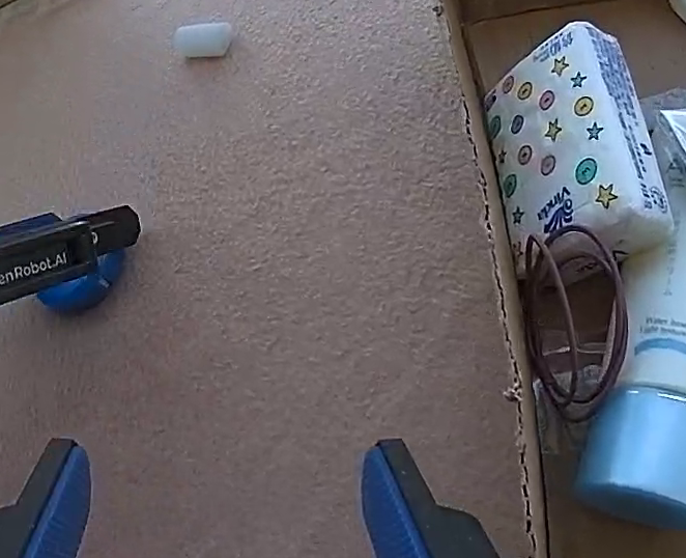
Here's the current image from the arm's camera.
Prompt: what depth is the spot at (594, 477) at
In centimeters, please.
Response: approximately 15.4 cm

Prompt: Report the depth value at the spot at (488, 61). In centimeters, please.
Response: approximately 26.7 cm

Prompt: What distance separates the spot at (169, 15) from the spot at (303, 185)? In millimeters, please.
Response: approximately 177 mm

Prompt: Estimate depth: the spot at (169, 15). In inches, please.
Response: approximately 14.4 in

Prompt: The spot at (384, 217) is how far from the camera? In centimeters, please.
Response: approximately 25.6 cm

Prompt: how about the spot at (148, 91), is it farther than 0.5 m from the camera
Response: no

